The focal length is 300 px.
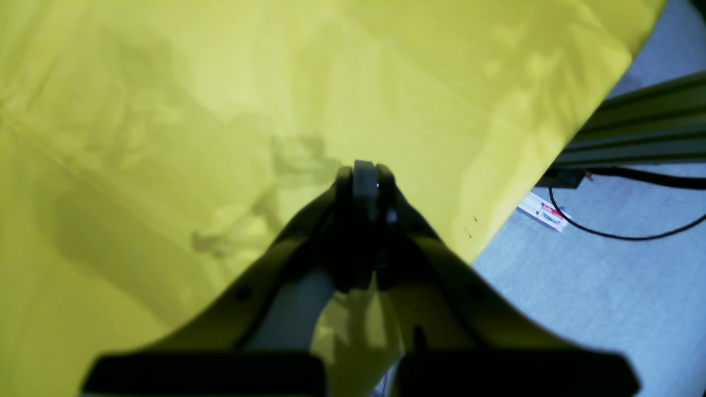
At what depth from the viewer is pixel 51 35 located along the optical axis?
0.735 feet

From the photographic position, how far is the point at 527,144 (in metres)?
0.235

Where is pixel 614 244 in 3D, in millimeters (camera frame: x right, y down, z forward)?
(883, 148, 1026)

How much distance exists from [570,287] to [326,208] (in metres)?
1.246

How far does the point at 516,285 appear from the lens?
1059 millimetres

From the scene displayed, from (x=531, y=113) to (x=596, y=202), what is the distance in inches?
41.01

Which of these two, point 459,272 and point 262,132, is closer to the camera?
point 459,272

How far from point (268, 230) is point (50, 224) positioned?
175 millimetres

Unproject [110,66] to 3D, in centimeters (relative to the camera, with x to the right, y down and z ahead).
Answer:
(-19.1, -10.4, 22.7)

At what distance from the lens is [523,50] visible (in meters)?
0.229

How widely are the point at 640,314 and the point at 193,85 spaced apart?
4.809ft

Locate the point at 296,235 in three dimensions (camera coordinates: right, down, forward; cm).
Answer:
(-1.8, 1.0, 8.7)

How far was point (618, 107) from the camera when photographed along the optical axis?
0.323m

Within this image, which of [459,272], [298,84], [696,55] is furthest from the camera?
[696,55]

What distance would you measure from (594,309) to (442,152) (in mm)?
1194

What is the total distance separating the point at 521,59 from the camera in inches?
9.05

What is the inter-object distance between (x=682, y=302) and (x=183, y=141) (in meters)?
1.561

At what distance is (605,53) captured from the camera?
0.231m

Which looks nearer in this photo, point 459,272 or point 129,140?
point 459,272

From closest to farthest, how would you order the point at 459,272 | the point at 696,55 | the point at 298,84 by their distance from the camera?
the point at 459,272, the point at 298,84, the point at 696,55

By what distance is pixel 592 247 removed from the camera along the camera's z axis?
3.378 ft

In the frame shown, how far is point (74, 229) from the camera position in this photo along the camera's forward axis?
23.6cm
